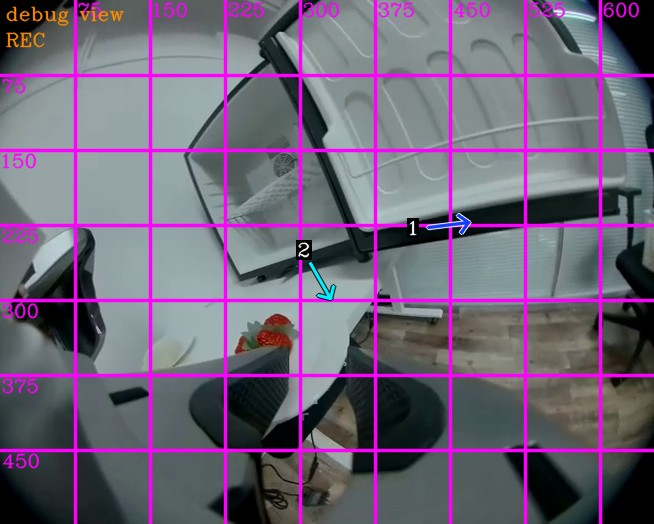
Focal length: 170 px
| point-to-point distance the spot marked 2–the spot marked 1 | 21 centimetres |
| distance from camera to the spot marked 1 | 16 centimetres |
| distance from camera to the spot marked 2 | 24 centimetres |
